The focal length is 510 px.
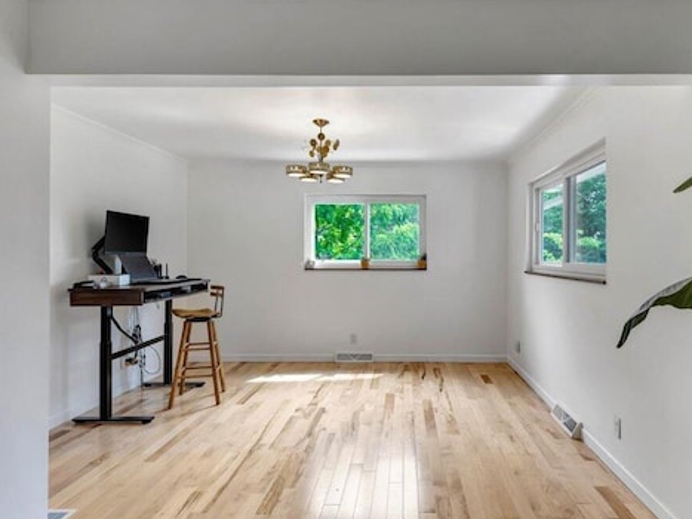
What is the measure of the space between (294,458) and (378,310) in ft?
9.48

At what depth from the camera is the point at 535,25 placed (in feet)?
6.56

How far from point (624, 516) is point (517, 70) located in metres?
2.14

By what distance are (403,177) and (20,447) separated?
15.0 ft

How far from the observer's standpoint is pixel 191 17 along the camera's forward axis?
6.87 feet

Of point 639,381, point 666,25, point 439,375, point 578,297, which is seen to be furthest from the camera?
point 439,375

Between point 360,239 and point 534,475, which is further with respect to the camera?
point 360,239

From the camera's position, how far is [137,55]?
6.91 ft

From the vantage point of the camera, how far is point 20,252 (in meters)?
2.10

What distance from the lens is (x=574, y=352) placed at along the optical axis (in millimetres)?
3572

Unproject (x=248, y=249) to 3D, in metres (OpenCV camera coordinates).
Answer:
(-1.12, -0.11, 6.00)

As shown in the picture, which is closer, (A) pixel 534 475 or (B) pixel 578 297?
(A) pixel 534 475

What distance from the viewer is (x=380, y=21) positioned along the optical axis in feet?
6.69

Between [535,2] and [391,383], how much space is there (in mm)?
3761

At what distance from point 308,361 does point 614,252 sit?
12.7 ft

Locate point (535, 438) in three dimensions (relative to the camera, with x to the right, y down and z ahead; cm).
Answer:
(131, 123, 345)

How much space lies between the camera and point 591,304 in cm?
323

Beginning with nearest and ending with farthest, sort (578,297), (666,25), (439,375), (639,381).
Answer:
1. (666,25)
2. (639,381)
3. (578,297)
4. (439,375)

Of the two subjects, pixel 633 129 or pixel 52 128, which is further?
pixel 52 128

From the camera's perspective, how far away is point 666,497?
7.54 feet

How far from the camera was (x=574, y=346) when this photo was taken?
11.7 feet

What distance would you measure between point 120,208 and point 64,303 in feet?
3.57

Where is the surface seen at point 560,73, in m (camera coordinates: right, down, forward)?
(0.86, -0.75, 1.99)
